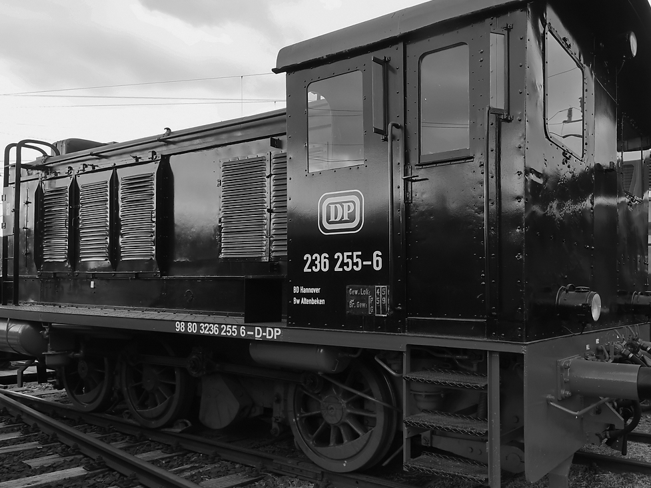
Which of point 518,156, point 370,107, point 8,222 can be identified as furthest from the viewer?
point 8,222

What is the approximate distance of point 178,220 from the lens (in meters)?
6.76

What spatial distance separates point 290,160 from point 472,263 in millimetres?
1836

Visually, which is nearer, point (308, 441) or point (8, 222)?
point (308, 441)

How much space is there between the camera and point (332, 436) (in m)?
5.25

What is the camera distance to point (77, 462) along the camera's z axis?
5.85 meters

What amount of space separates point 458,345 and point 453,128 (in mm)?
1470

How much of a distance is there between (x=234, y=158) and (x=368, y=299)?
2.57 metres

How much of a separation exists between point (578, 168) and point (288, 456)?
12.0 feet

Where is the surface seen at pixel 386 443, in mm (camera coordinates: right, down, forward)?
(489, 1602, 4816)

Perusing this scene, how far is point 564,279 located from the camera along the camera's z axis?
4.21 meters

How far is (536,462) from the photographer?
367 centimetres

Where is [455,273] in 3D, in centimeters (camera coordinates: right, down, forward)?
(88, 20, 402)

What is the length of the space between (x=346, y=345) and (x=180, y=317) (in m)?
2.35

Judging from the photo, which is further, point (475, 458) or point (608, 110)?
point (608, 110)

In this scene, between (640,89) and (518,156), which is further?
(640,89)

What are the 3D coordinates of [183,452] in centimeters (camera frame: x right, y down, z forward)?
(-143, 211, 609)

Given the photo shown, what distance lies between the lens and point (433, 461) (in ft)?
13.4

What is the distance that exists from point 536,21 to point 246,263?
3427mm

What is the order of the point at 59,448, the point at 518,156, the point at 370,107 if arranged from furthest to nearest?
the point at 59,448 > the point at 370,107 > the point at 518,156

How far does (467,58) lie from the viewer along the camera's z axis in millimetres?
4008

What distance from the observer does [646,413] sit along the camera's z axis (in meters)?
7.91

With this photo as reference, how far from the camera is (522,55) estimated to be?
3.78m
